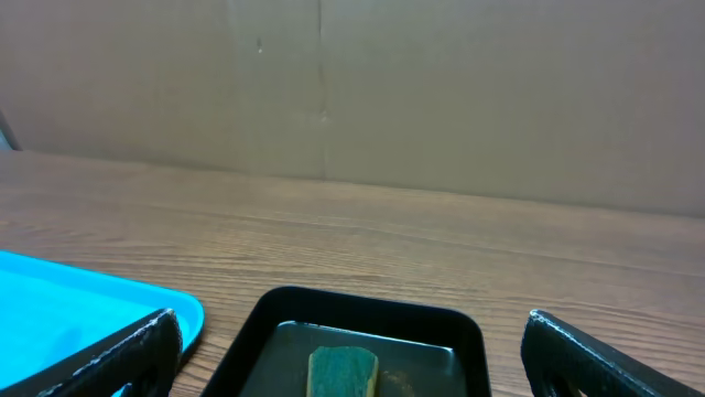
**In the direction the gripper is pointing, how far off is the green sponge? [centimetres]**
11.6

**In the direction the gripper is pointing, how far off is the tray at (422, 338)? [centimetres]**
16.4

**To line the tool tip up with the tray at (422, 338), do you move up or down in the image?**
down

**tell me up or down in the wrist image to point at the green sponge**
down

